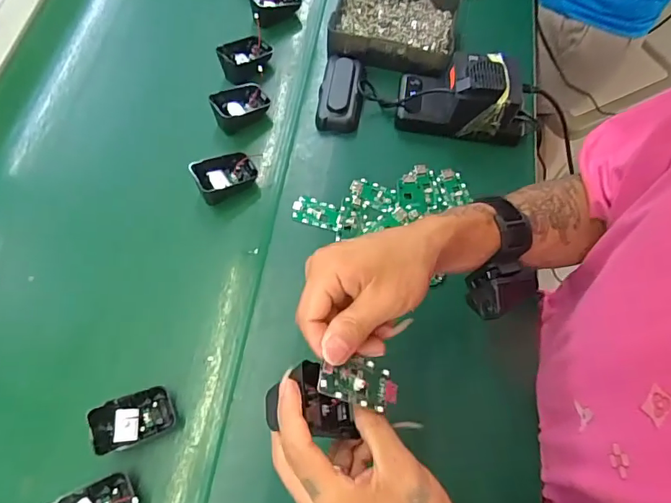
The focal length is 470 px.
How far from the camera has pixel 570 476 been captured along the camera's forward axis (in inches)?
14.11

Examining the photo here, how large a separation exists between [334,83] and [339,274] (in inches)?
13.96

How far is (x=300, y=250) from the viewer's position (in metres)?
0.514

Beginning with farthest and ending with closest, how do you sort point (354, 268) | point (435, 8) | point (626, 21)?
1. point (626, 21)
2. point (435, 8)
3. point (354, 268)

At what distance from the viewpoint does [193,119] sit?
0.769 metres

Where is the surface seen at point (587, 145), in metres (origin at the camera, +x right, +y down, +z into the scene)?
(0.237, -0.100, 0.443)

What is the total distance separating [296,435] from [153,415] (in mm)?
223

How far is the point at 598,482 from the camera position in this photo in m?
0.321

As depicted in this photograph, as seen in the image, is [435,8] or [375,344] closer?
[375,344]

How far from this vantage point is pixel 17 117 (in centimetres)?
60.6

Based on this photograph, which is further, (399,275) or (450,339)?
(450,339)

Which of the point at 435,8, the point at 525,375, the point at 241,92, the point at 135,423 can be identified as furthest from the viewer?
the point at 435,8

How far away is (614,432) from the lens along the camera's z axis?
1.019 ft

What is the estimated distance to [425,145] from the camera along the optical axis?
0.590 m

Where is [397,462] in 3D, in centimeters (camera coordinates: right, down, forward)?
(3.9, 13.1, 29.3)

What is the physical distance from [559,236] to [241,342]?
312mm

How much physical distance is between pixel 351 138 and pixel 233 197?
0.540 feet

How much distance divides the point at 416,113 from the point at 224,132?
232 mm

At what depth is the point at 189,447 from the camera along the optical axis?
438 mm

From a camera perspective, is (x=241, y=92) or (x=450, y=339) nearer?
(x=450, y=339)

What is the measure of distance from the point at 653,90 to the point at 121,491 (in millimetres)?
1129

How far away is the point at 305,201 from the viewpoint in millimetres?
534

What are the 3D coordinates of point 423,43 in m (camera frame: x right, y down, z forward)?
(0.114, -0.269, 0.609)
